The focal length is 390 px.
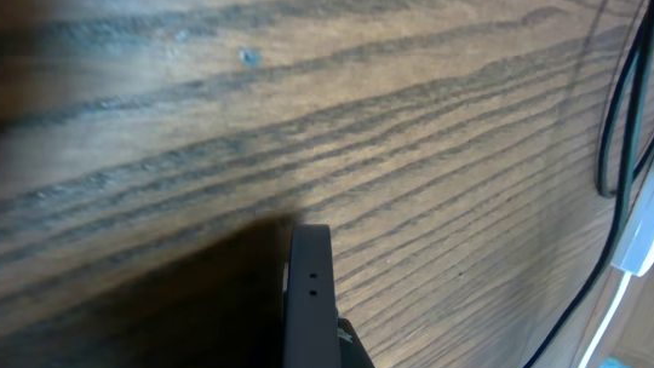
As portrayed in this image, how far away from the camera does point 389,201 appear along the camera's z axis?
11.2 centimetres

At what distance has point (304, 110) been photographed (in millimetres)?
82

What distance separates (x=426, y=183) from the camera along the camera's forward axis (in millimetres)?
122

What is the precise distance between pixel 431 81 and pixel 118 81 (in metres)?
0.078

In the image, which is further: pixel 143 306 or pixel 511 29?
pixel 511 29

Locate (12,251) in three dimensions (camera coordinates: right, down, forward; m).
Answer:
(-0.046, 0.010, 0.055)

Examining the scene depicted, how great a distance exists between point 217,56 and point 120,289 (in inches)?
1.74

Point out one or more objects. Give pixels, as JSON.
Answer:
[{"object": "pale cord", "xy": [598, 338]}]

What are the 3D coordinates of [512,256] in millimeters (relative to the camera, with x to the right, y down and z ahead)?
(92, 36, 197)

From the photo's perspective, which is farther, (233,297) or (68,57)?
(233,297)

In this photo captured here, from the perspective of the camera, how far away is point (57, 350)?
64mm

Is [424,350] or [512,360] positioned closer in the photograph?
[424,350]

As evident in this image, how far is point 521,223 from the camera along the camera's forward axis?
18.9 cm

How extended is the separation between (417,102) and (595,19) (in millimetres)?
113

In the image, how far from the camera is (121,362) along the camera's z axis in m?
0.072

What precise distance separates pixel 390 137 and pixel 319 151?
0.024 m

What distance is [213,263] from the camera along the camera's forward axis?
0.079 m

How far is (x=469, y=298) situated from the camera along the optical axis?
17.8 centimetres
